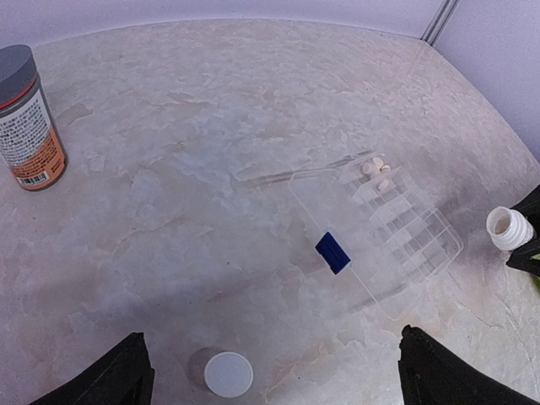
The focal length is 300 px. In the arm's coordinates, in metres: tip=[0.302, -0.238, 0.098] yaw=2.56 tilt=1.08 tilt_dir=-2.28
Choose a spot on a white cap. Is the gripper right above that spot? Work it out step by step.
White cap: at (229, 374)
Going straight down, the gripper lands at: (242, 365)
Error right in the image: about -0.008 m
Error up in the image: about -0.005 m
Image right, in the arm's axes = (cos(yaw), sin(yaw)) = (cos(2.56), sin(2.56)) = (-0.836, 0.549)
Image up, in the arm's axes = (-sin(yaw), cos(yaw)) = (-0.549, -0.836)
Move = error right * image right + error up * image up = -0.008 * (-0.836, 0.549) + (-0.005) * (-0.549, -0.836) = (0.009, 0.000) m
Target = tip + move = (0.302, -0.238) + (0.009, 0.000) = (0.311, -0.238) m
Length of the move = sqrt(0.009^2 + 0.000^2) = 0.009 m
Lined up (within 0.02 m)? 0.009 < 0.02, so yes
